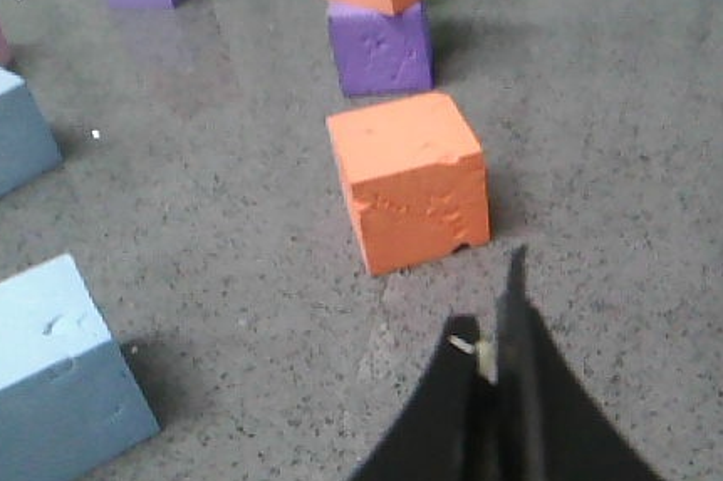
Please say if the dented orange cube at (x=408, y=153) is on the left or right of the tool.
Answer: left
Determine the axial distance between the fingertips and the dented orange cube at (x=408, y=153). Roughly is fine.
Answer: 10in
